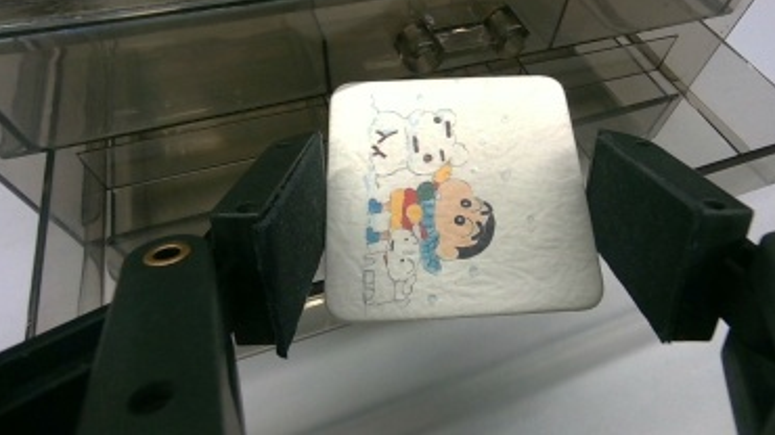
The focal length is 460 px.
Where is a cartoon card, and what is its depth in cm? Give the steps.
Position in the image: (459, 241)
Edges: (326, 204), (584, 190)
Apparent size = sqrt((584 - 326)^2 + (204 - 190)^2) = 258 px
Real size: about 5.6 cm
Depth = focal length * real size / apparent size = 460 * 5.6 / 258 = 10.0 cm
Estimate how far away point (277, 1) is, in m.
0.100
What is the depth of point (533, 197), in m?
0.098
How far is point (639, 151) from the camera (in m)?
0.088
